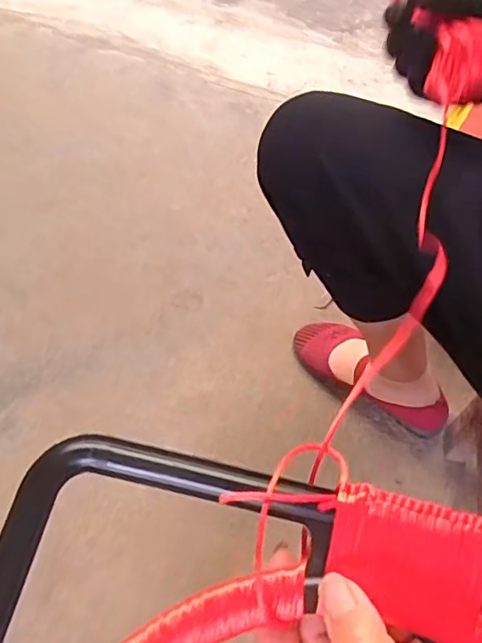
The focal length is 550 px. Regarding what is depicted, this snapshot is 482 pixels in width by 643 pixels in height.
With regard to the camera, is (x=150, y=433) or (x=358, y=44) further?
(x=358, y=44)

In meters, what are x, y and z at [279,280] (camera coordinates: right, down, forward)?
(0.068, -0.074, 0.927)

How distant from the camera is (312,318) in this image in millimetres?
893

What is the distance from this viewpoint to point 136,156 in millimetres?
1061

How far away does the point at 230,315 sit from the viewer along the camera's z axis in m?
0.903

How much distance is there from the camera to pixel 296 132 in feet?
1.516

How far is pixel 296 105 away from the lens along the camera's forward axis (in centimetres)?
47.6

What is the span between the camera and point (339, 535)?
252mm

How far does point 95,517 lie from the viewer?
2.552 ft

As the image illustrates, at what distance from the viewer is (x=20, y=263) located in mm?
963

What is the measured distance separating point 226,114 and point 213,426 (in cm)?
63.5

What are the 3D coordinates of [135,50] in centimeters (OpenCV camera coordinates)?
(-24.2, -62.3, 120.6)

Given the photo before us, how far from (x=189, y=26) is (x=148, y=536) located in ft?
3.563

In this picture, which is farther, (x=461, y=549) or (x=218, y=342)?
(x=218, y=342)

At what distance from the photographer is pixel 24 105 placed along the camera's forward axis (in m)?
1.129

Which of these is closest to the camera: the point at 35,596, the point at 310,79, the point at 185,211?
the point at 35,596

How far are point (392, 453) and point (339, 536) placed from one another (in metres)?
0.584

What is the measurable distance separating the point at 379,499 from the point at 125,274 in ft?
2.474

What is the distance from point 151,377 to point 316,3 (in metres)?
0.989

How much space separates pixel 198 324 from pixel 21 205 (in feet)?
1.284

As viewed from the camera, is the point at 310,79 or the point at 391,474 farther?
the point at 310,79

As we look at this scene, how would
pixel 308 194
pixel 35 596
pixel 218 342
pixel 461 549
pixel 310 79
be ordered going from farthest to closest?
pixel 310 79
pixel 218 342
pixel 35 596
pixel 308 194
pixel 461 549

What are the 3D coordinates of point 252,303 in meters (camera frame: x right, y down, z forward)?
(0.023, -0.036, 0.915)
